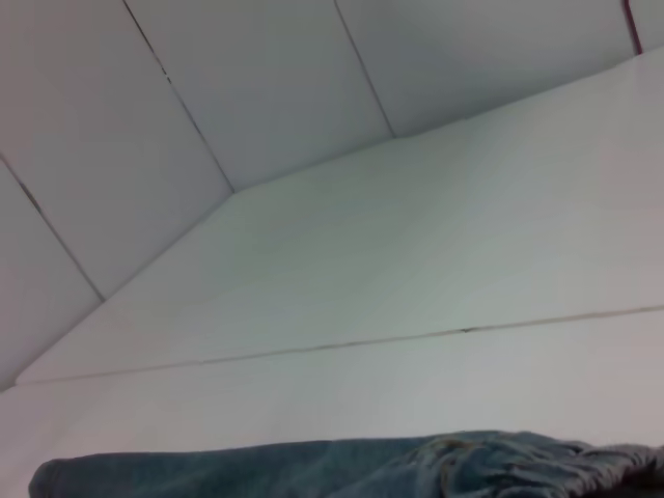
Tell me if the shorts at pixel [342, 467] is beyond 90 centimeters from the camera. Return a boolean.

false

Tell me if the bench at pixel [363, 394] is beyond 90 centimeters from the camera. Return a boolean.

false

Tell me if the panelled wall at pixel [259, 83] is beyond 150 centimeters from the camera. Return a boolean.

false

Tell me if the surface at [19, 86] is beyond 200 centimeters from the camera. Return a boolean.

false

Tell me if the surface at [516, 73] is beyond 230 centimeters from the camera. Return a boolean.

false

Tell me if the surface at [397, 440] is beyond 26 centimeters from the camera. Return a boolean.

true

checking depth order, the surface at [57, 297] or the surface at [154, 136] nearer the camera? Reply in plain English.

Of the surface at [57, 297] and the surface at [154, 136], the one in front from the camera's view is the surface at [57, 297].

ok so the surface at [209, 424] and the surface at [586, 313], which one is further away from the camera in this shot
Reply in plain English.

Measured from the camera, the farther of the surface at [209, 424] and the surface at [586, 313] is the surface at [209, 424].

